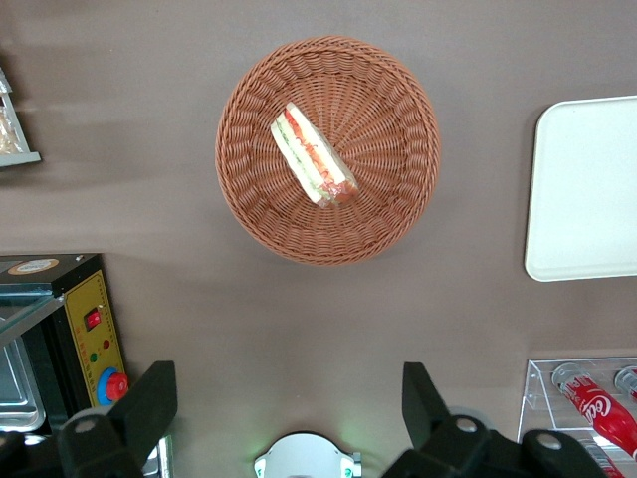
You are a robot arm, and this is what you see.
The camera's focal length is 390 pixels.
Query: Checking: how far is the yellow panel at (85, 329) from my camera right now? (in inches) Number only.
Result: 22.0
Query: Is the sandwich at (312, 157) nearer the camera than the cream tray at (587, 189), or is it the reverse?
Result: sandwich
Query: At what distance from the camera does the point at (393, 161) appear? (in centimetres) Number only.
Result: 54.0
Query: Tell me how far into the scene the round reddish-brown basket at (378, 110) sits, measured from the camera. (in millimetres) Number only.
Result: 520
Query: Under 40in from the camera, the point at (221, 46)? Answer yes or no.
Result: Yes
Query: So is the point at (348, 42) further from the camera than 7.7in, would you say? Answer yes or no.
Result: Yes
